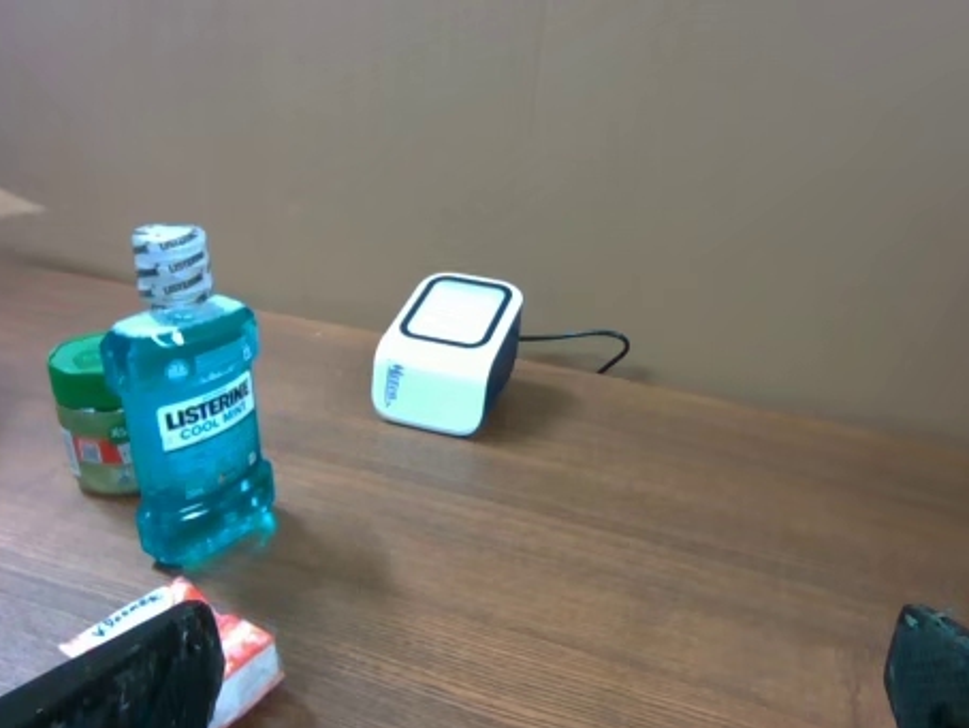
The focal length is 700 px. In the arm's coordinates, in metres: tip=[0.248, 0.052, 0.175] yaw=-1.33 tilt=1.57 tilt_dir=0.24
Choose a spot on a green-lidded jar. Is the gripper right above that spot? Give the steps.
Green-lidded jar: at (88, 406)
Going straight down, the gripper lands: below the image
Gap right in the image ≈ -0.252 m
Gap up in the image ≈ 0.270 m
Image right, in the arm's axes = (cos(yaw), sin(yaw)) = (cos(-1.33), sin(-1.33)) = (0.238, -0.971)
Image up, in the arm's axes = (-sin(yaw), cos(yaw)) = (0.971, 0.238)
Move = gap right · image right + gap up · image up = -0.252 · (0.238, -0.971) + 0.270 · (0.971, 0.238) = (0.202, 0.309) m
Target = tip + move = (0.248, 0.052) + (0.202, 0.309) = (0.450, 0.361) m
Distance to move = √(0.202² + 0.309²) = 0.369 m
Lined up (within 0.02 m)? 0.369 ≥ 0.02, so no
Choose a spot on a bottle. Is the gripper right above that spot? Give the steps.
Bottle: at (180, 351)
Going straight down, the gripper lands: below the image
Gap right in the image ≈ -0.172 m
Gap up in the image ≈ 0.228 m
Image right, in the arm's axes = (cos(yaw), sin(yaw)) = (cos(-1.33), sin(-1.33)) = (0.238, -0.971)
Image up, in the arm's axes = (-sin(yaw), cos(yaw)) = (0.971, 0.238)
Move = gap right · image right + gap up · image up = -0.172 · (0.238, -0.971) + 0.228 · (0.971, 0.238) = (0.180, 0.221) m
Target = tip + move = (0.248, 0.052) + (0.180, 0.221) = (0.428, 0.273) m
Distance to move = √(0.180² + 0.221²) = 0.285 m
Lined up (within 0.02 m)? 0.285 ≥ 0.02, so no
